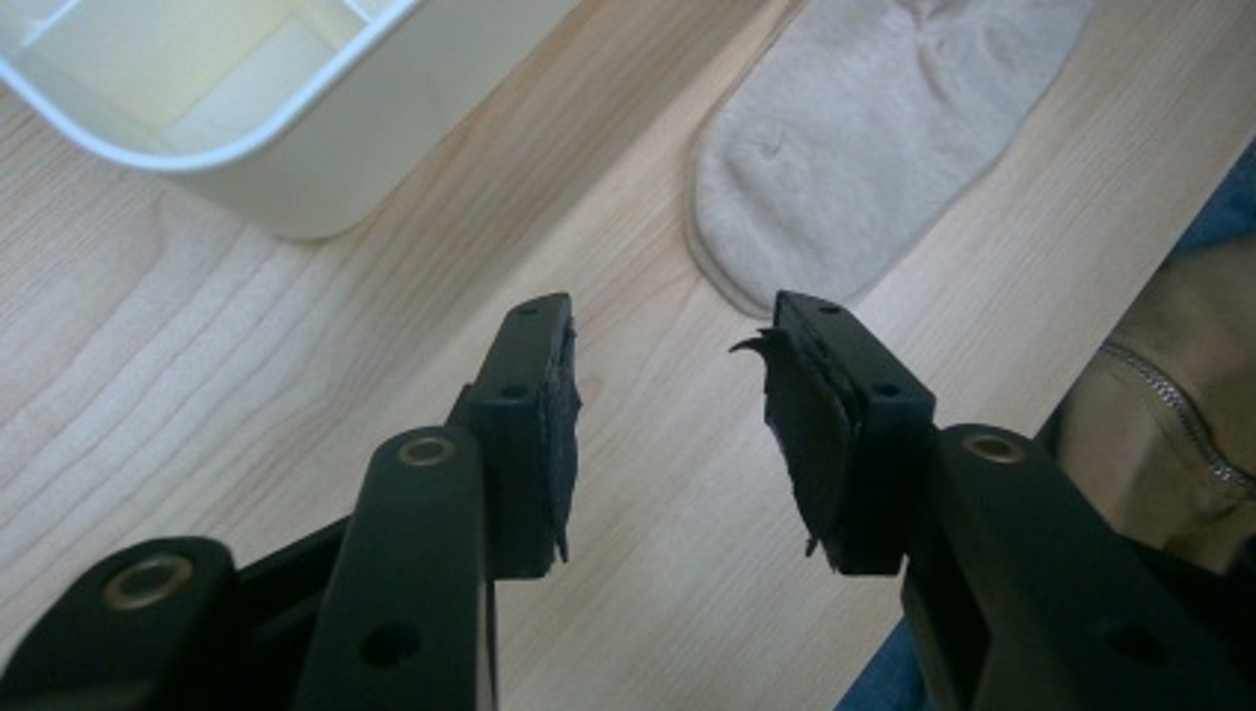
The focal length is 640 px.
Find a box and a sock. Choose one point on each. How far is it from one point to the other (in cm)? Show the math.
Box: pixel (330, 111), depth ≈ 12.9 cm
Sock: pixel (875, 111), depth ≈ 21.9 cm
Gap across the image ≈ 14.9 cm
Depth gap = 21.9 - 12.9 = 9.0 cm
Straight-line distance = sqrt(gap across the image^2 + depth gap^2) = sqrt(14.9^2 + 9.0^2) = 17.4 cm
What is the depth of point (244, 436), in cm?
18.4
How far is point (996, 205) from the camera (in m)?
0.225
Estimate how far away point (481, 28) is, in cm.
15.9
